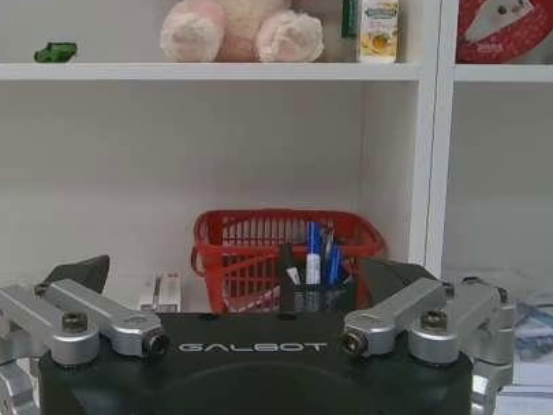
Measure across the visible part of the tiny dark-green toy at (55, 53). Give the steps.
True size ≈ 6.0 cm
Endpoints: (34, 53), (75, 53)
Size in the image = 75 - 34 = 41 px
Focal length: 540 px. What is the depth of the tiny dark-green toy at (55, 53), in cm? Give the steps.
Depth = focal length · true size / size in the image = 540 · 6.0 / 41 = 79.0 cm
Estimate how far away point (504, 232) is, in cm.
86.6
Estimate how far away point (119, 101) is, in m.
0.852
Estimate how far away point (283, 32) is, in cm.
61.1
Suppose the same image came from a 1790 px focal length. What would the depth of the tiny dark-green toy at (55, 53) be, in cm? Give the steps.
Depth = focal length · true size / size in the image = 1790 · 6.0 / 41 = 262.0 cm
